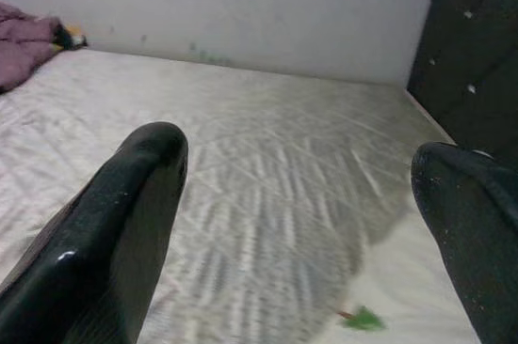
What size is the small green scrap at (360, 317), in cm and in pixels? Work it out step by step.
Actual span ≈ 4.2 cm
Edges: (344, 315), (382, 321)
Span in the image = sqrt((382 - 344)^2 + (321 - 315)^2) = 38 px
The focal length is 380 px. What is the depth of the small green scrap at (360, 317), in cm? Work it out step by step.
Depth = focal length * actual span / span in the image = 380 * 4.2 / 38 = 42.0 cm
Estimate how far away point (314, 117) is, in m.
1.14
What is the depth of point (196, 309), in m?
0.53
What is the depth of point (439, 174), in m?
0.09
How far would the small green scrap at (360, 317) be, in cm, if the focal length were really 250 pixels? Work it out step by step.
Depth = focal length * actual span / span in the image = 250 * 4.2 / 38 = 27.6 cm
